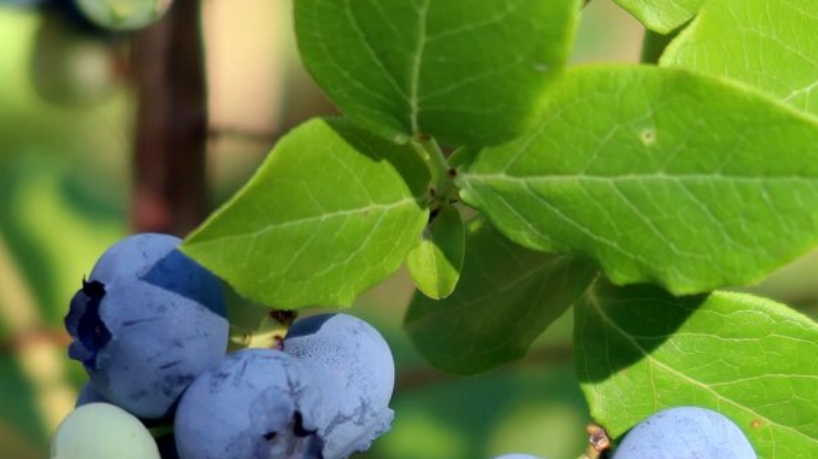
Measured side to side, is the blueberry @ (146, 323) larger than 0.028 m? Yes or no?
no
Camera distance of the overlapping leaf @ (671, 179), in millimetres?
~198 mm
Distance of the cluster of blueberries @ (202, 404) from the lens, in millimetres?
~213 mm
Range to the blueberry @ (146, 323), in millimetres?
~215 mm
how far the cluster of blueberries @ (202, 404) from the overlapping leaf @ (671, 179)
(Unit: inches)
~1.9 in
